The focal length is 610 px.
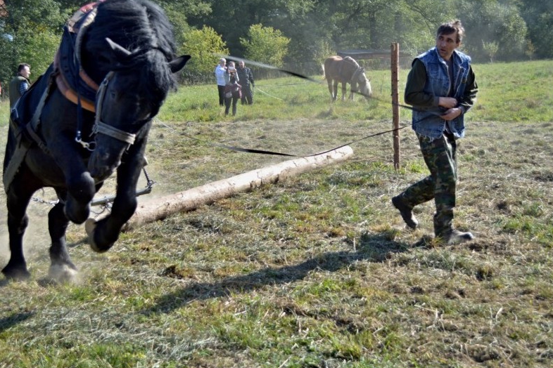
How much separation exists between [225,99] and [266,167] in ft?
24.4

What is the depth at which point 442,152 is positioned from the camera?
212 inches

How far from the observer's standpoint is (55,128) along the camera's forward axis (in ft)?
14.1

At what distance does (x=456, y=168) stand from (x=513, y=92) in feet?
49.8

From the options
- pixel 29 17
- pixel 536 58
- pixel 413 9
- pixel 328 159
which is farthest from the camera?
pixel 536 58

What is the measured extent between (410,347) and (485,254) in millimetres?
1948

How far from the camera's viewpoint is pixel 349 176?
8348 millimetres

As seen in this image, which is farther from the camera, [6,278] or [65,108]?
[6,278]

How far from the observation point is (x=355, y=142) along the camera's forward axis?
10.9 meters

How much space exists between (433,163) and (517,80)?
20.6 meters

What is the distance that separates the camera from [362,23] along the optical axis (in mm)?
15273

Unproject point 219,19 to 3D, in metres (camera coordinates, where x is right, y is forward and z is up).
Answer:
(-1.35, 14.43, 3.90)

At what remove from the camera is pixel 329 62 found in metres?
17.0

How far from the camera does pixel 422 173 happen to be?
8.49m

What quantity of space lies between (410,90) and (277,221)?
2.06 m

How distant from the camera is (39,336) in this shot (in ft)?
13.2

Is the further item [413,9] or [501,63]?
[501,63]

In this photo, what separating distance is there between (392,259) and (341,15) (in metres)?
10.7

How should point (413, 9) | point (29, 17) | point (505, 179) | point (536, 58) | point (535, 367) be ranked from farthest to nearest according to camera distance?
point (536, 58) > point (29, 17) > point (413, 9) > point (505, 179) > point (535, 367)

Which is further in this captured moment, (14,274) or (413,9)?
(413,9)

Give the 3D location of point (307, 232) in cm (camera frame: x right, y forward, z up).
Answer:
(31, 609, -49)

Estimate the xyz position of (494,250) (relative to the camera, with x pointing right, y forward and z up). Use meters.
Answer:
(1.93, 5.36, -0.59)

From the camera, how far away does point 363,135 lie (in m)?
11.6
